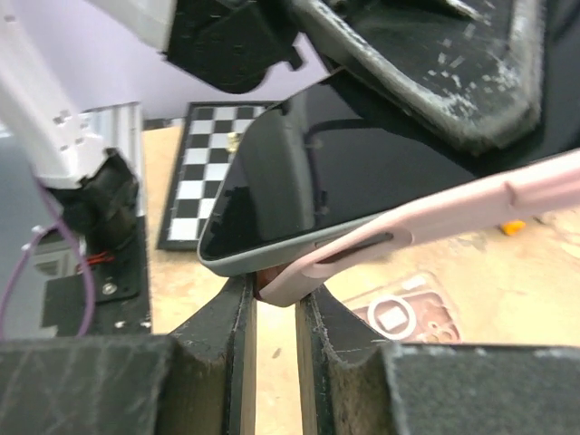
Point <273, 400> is 0 millimetres above the table.
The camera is 457 millimetres above the table.
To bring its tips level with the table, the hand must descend 322 millimetres.
